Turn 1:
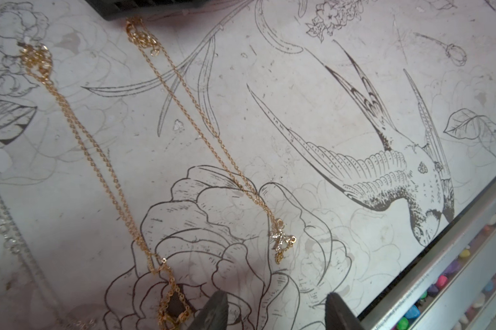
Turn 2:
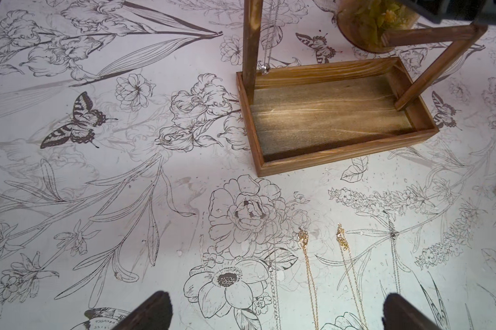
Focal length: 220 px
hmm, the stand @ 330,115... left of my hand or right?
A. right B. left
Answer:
A
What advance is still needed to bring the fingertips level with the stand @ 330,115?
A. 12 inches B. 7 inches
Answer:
A
